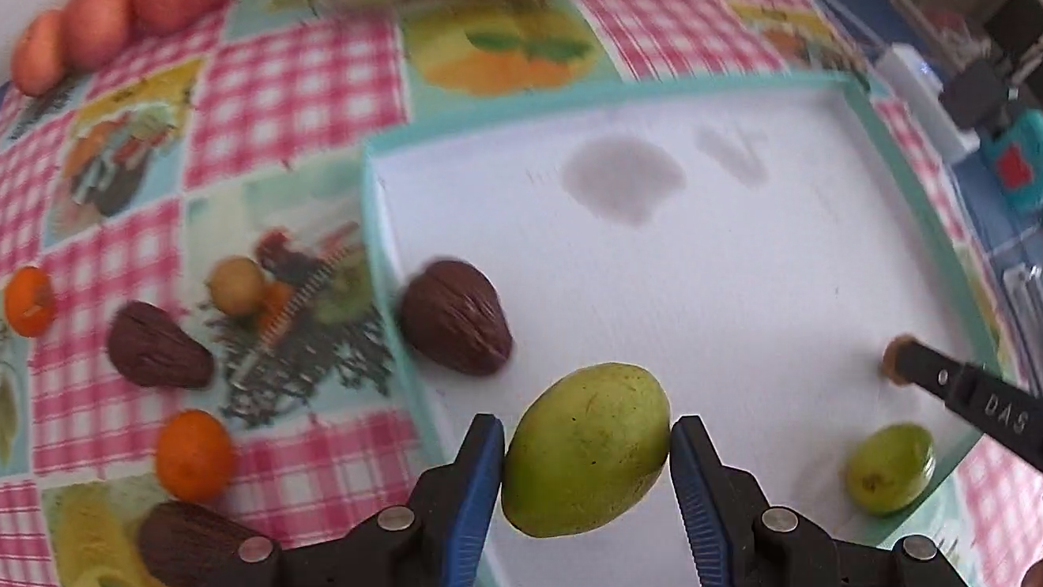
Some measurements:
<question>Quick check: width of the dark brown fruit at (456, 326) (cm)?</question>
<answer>4.4 cm</answer>
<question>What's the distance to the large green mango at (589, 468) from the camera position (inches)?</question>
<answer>4.0 in</answer>
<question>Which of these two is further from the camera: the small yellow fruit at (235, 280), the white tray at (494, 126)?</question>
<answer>the white tray</answer>
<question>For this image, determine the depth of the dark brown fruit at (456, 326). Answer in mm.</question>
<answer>158 mm</answer>
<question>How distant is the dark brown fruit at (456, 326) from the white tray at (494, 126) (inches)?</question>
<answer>3.6 in</answer>
